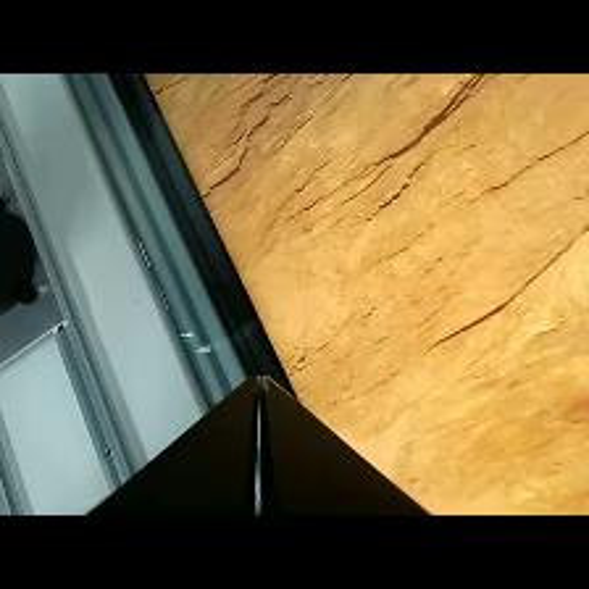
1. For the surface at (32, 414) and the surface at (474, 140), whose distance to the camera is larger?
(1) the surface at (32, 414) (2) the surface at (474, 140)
(1)
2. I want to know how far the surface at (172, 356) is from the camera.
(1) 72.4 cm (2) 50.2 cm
(2)
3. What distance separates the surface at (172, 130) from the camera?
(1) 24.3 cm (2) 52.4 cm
(2)
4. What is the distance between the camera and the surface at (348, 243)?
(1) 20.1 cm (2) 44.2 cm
(2)
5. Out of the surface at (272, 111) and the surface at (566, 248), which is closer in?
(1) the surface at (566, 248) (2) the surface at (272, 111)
(1)
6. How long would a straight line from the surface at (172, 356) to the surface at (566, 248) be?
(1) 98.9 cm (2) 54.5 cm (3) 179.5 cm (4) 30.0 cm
(4)
